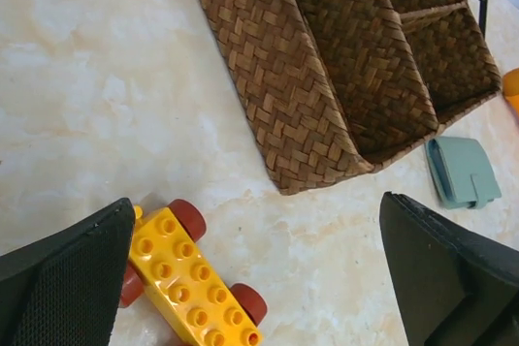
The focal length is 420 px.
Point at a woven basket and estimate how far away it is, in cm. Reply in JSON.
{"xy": [303, 48], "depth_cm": 25.5}
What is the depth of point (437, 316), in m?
0.10
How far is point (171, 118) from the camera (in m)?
0.27
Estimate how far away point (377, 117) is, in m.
0.36
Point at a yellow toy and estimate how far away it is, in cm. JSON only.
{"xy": [214, 314], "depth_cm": 22.5}
